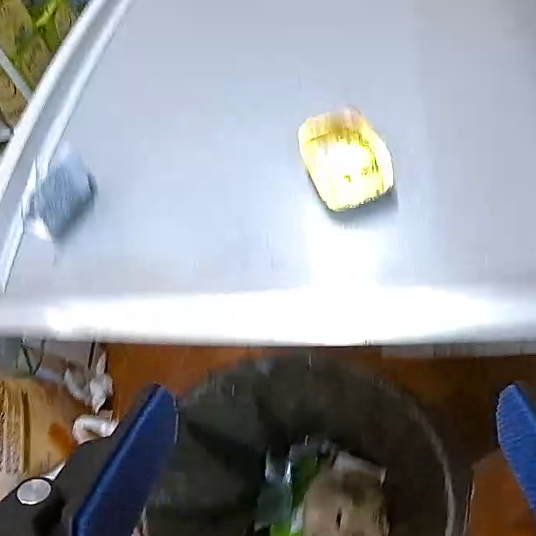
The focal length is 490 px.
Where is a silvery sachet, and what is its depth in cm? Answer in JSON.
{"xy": [63, 190], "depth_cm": 23.7}
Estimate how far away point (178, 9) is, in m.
0.347
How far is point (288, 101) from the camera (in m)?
0.274
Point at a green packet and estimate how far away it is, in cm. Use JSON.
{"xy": [288, 527], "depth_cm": 51.9}
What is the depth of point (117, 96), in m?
0.302
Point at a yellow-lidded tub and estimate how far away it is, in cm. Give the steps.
Position in the image: (348, 158)
Edge pixels: (307, 172), (385, 144)
Apparent span = √((385 − 307)² + (172 − 144)²) = 83 px
Real span ≈ 4.0 cm
Distance = focal length × real span ÷ apparent span = 490 × 4.0 ÷ 83 = 23.6 cm
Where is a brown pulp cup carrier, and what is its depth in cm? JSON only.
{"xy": [352, 515], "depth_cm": 51.3}
